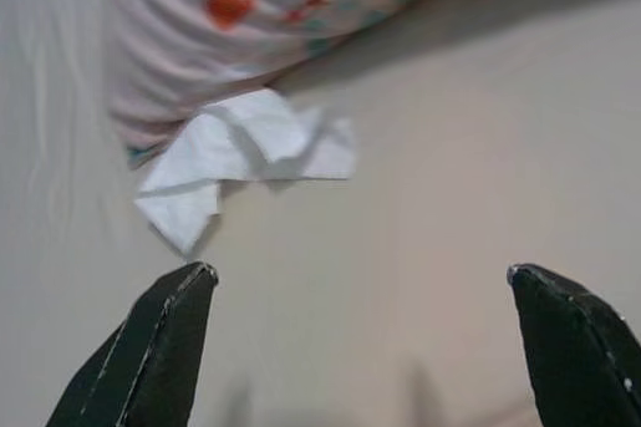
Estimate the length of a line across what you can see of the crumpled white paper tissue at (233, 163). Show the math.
Actual span ≈ 12.6 cm
Endpoints: (141, 208), (327, 118)
Apparent span = sqrt((327 - 141)^2 + (208 - 118)^2) = 207 px
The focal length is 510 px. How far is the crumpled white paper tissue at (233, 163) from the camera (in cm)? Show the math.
Distance = focal length * actual span / apparent span = 510 * 12.6 / 207 = 31.0 cm
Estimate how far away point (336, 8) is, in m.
0.253
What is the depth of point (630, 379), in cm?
7.2
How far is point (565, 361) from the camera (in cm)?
8.6
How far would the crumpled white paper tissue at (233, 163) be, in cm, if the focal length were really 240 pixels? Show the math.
Distance = focal length * actual span / apparent span = 240 * 12.6 / 207 = 14.6 cm
